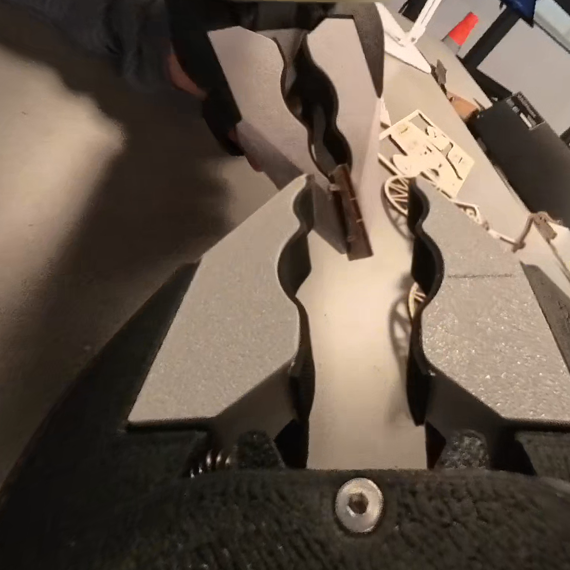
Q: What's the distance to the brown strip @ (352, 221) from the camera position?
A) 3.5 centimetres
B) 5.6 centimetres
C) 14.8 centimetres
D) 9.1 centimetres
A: C)
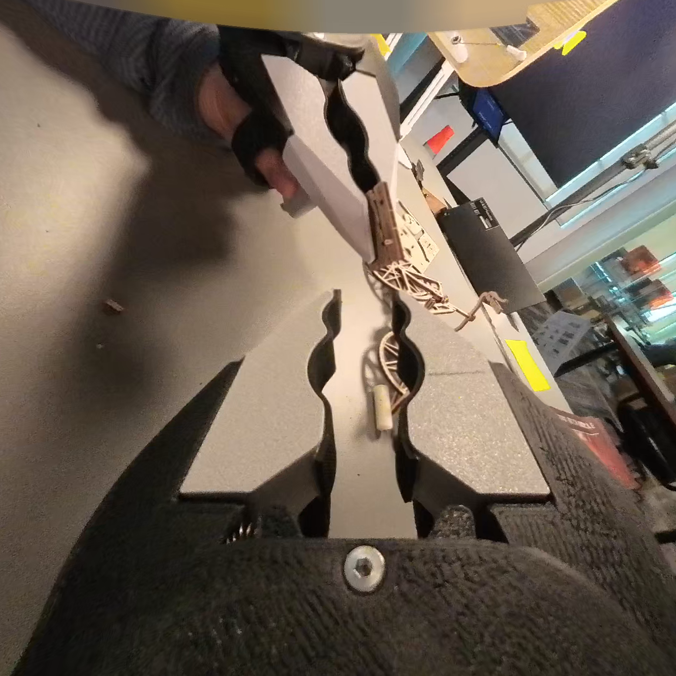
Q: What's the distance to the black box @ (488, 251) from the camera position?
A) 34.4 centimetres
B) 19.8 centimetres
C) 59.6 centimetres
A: C)
